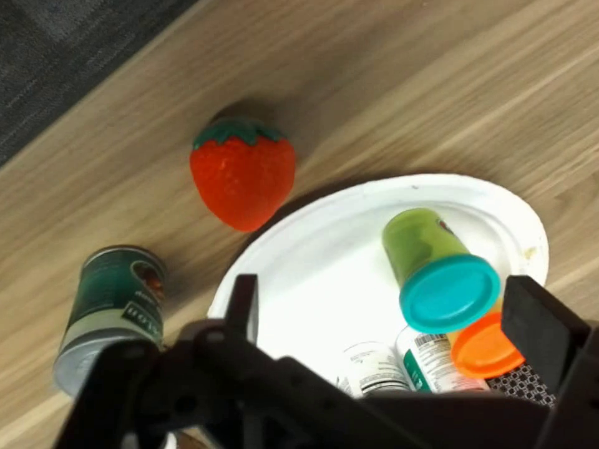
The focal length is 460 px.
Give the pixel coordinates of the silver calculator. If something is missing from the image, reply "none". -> none
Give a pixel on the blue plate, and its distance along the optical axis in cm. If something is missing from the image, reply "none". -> none
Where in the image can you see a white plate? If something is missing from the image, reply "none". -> (324, 274)
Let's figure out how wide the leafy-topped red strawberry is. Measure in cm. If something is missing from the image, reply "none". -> 4.6
